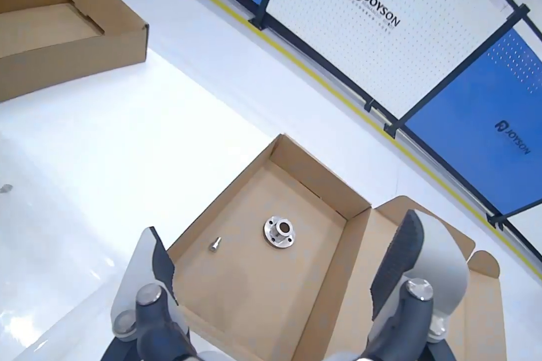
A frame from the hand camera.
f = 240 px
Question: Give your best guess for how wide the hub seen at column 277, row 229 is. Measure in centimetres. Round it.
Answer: 5 cm

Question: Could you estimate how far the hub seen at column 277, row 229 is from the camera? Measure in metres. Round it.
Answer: 0.36 m

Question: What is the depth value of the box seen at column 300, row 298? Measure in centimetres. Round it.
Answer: 35 cm

